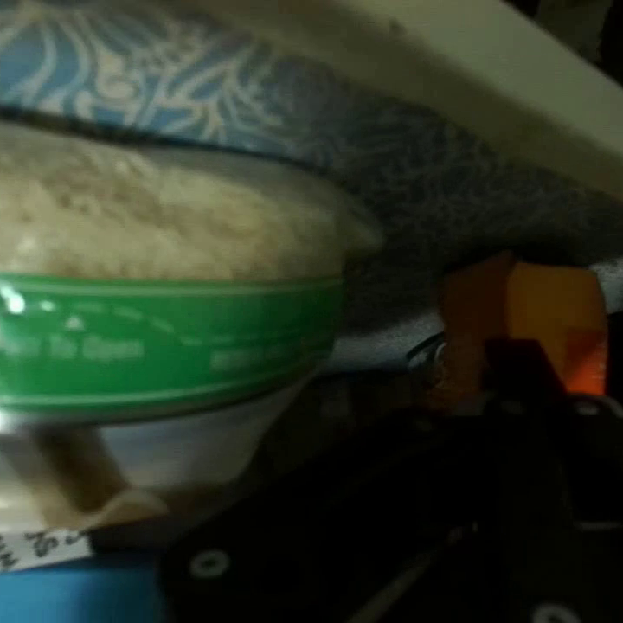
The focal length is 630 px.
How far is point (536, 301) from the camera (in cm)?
17.4
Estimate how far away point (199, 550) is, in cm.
8.8
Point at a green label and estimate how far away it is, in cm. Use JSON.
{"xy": [86, 337], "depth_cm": 8.4}
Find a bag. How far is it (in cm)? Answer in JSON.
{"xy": [557, 302], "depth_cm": 17.7}
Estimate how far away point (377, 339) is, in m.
0.284
